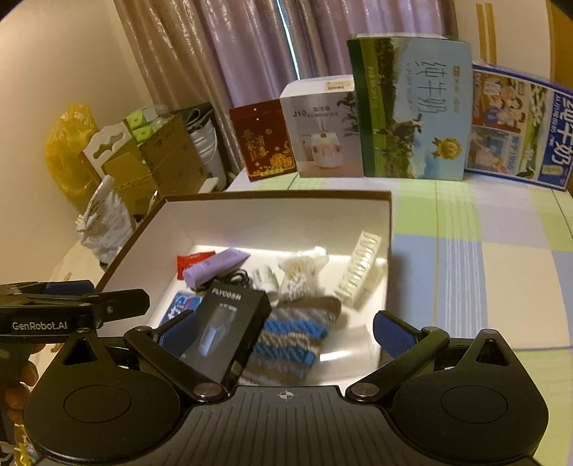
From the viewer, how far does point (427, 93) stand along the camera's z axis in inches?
13.06

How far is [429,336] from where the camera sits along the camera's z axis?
7.9 cm

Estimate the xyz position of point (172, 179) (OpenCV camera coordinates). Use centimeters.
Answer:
(-51.0, -29.8, 108.5)

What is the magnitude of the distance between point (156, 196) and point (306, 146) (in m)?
0.79

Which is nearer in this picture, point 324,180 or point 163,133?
point 324,180

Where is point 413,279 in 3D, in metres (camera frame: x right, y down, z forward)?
(0.168, 0.042, 0.327)

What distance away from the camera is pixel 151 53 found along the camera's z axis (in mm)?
1221

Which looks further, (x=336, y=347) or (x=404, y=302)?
(x=404, y=302)

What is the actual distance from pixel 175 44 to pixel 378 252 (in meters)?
1.68

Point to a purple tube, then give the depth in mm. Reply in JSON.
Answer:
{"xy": [215, 267], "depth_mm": 370}

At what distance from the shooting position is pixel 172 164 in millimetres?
1086

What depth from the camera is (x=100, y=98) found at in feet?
3.84

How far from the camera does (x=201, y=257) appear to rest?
1.339ft

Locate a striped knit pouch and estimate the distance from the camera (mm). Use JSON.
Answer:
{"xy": [290, 340], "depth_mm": 264}

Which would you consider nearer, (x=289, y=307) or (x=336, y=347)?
(x=336, y=347)

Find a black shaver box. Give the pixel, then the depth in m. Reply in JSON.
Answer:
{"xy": [229, 326], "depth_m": 0.291}

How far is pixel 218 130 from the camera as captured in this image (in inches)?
57.62

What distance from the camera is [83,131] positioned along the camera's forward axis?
0.97m

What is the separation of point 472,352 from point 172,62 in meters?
1.85

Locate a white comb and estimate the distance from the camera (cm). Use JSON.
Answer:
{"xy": [360, 269], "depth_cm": 30.5}

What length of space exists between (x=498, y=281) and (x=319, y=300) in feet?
0.83
